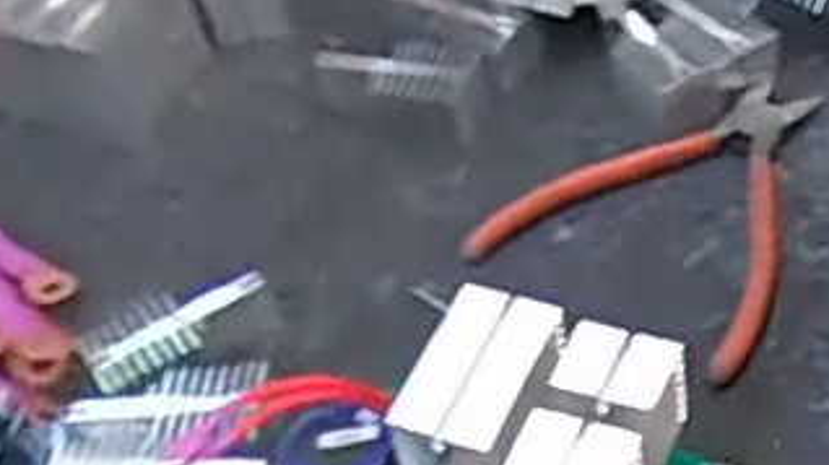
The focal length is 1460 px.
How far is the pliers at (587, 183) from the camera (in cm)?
54.9
